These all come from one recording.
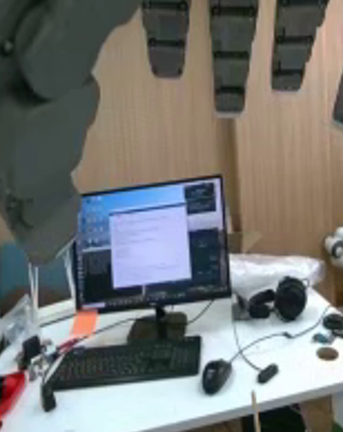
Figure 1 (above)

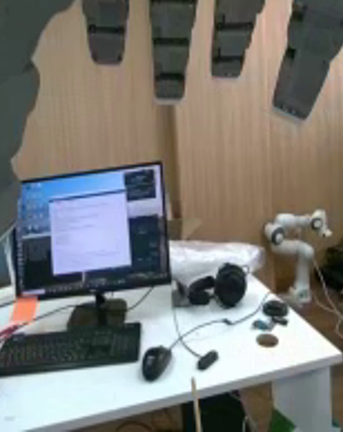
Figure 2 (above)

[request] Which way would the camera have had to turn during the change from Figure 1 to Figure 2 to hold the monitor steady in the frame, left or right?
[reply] Left.
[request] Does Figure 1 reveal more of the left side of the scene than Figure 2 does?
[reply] Yes.
